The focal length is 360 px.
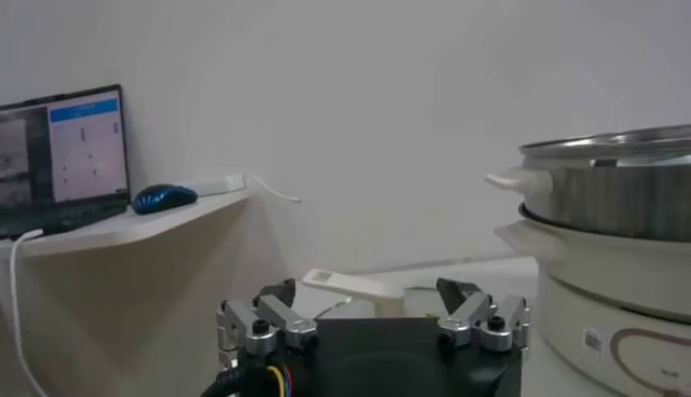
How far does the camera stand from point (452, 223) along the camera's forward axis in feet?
2.247

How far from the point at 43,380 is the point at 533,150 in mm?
1170

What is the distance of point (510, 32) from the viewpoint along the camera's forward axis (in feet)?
2.013

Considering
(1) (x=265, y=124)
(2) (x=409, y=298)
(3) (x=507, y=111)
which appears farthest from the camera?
(1) (x=265, y=124)

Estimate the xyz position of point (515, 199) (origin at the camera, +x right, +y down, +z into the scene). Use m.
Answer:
(0.313, -0.005, 0.663)

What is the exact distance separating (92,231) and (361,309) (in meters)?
0.384

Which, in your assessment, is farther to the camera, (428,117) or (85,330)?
(85,330)

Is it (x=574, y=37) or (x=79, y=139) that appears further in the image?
(x=79, y=139)

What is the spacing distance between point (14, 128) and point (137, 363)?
0.570 m

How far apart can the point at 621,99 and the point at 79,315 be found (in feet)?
3.958

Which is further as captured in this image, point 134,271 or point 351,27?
point 134,271

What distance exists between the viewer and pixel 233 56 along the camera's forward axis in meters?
0.673

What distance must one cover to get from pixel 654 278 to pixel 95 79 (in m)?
0.920

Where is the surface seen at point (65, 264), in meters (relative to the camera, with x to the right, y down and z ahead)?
(-0.644, 0.143, 0.797)

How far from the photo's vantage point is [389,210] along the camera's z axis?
27.33 inches

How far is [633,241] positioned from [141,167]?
2.634ft

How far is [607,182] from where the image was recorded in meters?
0.273

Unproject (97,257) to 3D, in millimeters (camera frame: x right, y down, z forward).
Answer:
(-560, 123, 783)

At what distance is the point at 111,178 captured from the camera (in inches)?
27.48

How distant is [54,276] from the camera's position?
0.807 meters

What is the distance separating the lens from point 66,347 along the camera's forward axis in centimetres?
83.8

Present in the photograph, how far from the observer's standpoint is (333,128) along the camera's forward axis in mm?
677

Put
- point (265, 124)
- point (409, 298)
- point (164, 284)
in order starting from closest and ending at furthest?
point (409, 298), point (265, 124), point (164, 284)
